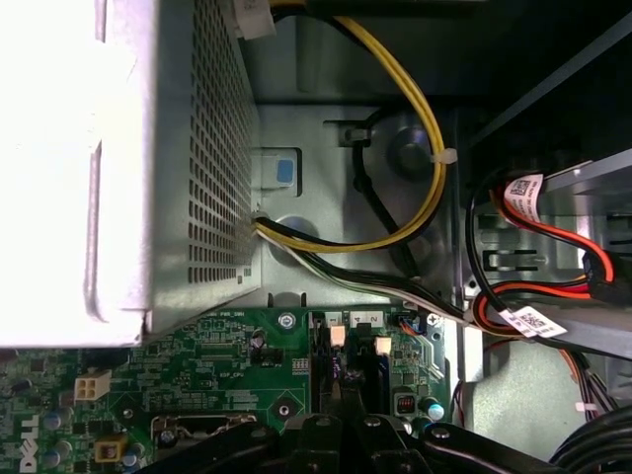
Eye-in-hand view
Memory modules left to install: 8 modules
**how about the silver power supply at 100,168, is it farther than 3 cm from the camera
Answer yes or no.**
yes

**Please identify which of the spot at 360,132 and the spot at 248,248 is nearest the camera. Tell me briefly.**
That would be the spot at 248,248.

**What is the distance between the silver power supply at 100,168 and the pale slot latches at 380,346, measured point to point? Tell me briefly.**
Best guess: 14.7 cm.

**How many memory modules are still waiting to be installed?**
8 modules

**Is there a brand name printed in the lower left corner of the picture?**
Yes, it says DELL

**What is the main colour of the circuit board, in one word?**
Green

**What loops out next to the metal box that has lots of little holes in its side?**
Yellow and black wires

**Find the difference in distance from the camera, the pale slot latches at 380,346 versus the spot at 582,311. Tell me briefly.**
Roughly 5.2 cm farther from the camera.

